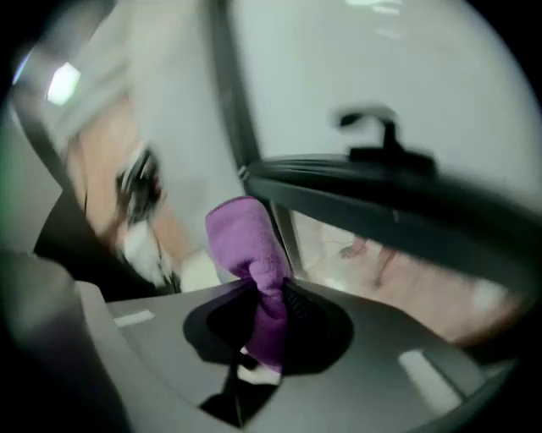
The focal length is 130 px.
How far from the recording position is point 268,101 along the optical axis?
286 mm

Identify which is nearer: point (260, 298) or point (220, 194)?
point (260, 298)

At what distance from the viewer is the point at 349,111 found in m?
0.166

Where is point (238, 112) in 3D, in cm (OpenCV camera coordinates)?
(-11.3, -34.4, 35.8)

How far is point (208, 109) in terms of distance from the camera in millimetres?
371

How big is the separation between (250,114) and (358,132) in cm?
36.3

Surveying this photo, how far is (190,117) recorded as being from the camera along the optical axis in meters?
0.352

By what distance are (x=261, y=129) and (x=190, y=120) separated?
0.893 feet

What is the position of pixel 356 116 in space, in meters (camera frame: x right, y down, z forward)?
(0.144, -0.167, 0.161)

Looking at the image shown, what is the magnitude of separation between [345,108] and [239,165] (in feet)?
1.217

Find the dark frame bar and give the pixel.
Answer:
(380, 195)

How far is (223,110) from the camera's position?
1.131 feet

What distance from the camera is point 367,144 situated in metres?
0.176

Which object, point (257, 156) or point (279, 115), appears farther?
point (257, 156)

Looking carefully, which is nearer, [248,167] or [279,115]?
[279,115]

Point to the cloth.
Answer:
(251, 249)

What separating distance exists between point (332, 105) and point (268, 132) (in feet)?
0.713

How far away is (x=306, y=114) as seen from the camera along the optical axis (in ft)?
0.759

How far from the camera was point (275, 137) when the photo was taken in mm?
343
